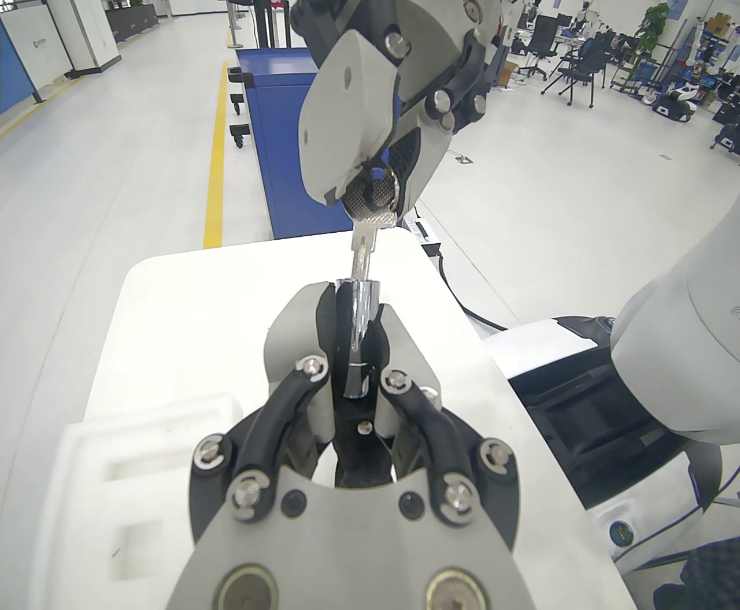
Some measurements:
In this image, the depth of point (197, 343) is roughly 0.44 meters.
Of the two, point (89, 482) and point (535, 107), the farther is point (535, 107).
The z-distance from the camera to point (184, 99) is 3.00 meters.
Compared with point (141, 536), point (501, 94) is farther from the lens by 3.57 meters.
